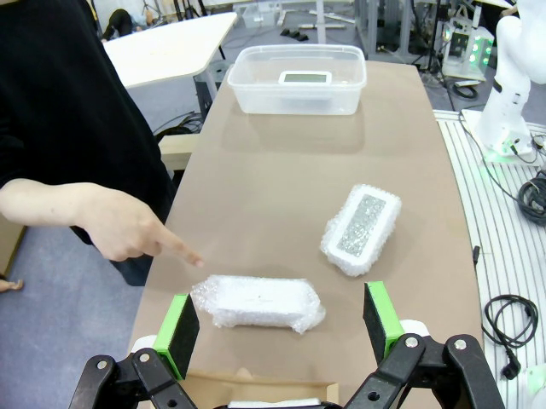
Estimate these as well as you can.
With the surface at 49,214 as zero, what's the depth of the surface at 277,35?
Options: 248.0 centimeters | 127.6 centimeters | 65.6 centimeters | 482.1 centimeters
248.0 centimeters

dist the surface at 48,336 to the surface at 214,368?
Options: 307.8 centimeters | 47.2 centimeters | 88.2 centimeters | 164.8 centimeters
164.8 centimeters

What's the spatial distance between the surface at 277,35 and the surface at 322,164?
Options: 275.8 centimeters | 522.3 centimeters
275.8 centimeters

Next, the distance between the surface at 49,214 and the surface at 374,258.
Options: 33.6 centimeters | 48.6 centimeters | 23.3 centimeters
48.6 centimeters

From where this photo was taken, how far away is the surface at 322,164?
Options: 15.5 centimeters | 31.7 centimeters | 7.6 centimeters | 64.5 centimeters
64.5 centimeters

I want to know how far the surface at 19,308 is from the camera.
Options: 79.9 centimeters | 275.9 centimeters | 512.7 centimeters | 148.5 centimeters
148.5 centimeters

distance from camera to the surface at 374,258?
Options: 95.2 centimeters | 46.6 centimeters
46.6 centimeters

